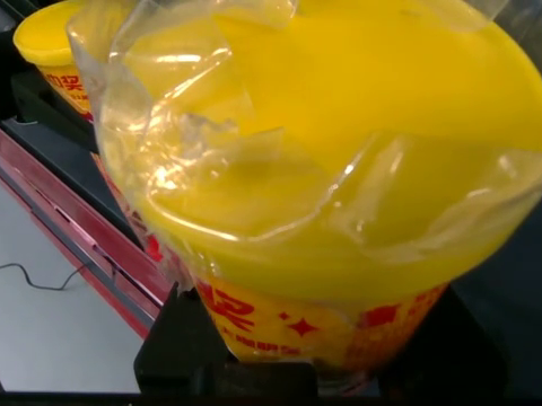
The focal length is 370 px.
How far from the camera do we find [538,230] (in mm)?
325

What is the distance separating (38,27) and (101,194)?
246mm

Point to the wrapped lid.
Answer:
(361, 134)

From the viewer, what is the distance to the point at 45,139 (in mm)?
476

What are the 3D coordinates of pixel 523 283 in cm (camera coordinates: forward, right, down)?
(29.6, 19.9, 6.4)

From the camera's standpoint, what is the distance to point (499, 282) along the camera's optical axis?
0.977ft

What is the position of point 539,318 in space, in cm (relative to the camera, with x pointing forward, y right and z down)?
(27.8, 19.9, 8.6)

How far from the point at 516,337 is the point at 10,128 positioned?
23.73 inches

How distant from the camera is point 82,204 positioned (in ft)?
1.319

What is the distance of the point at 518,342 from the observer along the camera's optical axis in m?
0.268

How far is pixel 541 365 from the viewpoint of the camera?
257 millimetres

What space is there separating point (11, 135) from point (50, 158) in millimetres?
95

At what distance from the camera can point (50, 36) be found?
169 millimetres

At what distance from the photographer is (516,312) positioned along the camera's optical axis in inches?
11.08
